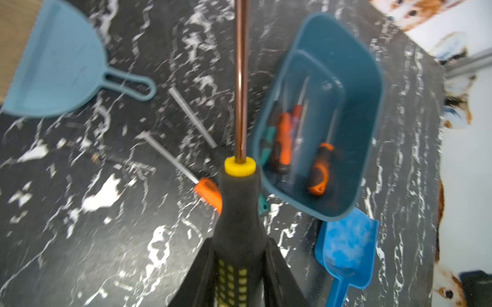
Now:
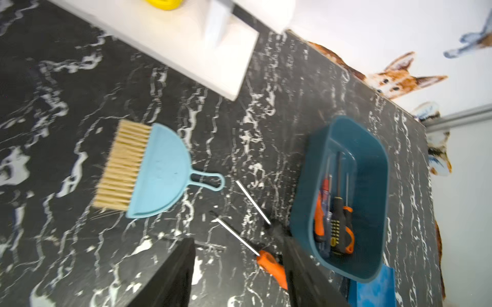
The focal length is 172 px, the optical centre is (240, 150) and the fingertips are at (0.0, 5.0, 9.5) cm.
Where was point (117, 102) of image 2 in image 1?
out of view
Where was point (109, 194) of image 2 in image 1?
out of view
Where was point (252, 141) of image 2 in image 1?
[200, 47]
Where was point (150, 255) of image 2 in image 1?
[44, 165]
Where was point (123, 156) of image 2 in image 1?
out of view
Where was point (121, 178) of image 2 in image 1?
out of view
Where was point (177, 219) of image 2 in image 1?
[86, 128]
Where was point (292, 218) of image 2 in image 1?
[248, 146]
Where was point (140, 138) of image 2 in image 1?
[25, 12]
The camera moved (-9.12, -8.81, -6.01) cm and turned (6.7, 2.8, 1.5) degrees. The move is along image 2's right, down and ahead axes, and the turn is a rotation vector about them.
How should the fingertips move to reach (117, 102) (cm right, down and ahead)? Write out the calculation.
In image 1: out of view, so can't triangulate
Estimated depth ~ 24.1 cm
Right of the camera ~ -17.2 cm
Down from the camera ~ -6.3 cm
From the fingertips = (right, down, depth) - fingertips = (-17.2, -6.3, 24.1) - (0.0, 5.0, 9.5) = (-17.2, -11.3, 14.6) cm
If I closed now, would that point be between the fingertips? no
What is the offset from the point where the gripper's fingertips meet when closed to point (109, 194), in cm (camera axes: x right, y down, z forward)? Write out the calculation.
In image 1: out of view, so can't triangulate
Estimated depth ~ 21.3 cm
Right of the camera ~ -16.2 cm
Down from the camera ~ 5.1 cm
From the fingertips = (right, down, depth) - fingertips = (-16.2, 5.1, 21.3) - (0.0, 5.0, 9.5) = (-16.2, 0.1, 11.8) cm
If I closed now, would that point be between the fingertips? no
